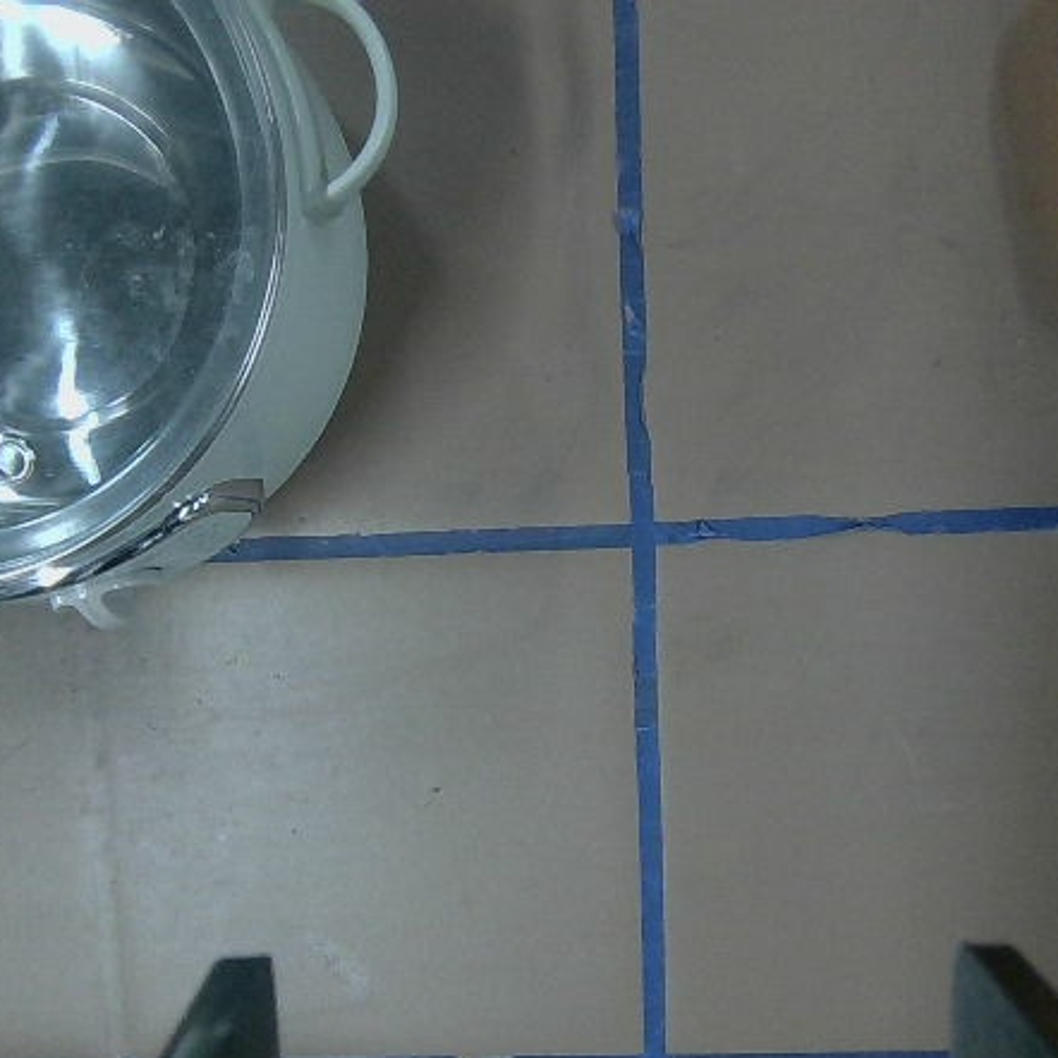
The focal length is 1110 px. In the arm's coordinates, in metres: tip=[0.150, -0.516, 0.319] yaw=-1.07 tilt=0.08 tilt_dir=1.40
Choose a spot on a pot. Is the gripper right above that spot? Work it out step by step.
Pot: pixel (58, 228)
Going straight down, the gripper lands at: (601, 677)
Error right in the picture ≈ -0.173 m
Error up in the picture ≈ 0.163 m
Picture right, in the arm's axes = (cos(yaw), sin(yaw)) = (cos(-1.07), sin(-1.07)) = (0.480, -0.877)
Picture up, in the arm's axes = (-sin(yaw), cos(yaw)) = (0.877, 0.480)
Move = error right × picture right + error up × picture up = -0.173 × (0.480, -0.877) + 0.163 × (0.877, 0.480) = (0.060, 0.230) m
Goal = tip + move = (0.150, -0.516) + (0.060, 0.230) = (0.210, -0.286) m
Length of the move = √(0.060² + 0.230²) = 0.238 m
Lined up (within 0.02 m)? 0.238 ≥ 0.02, so no
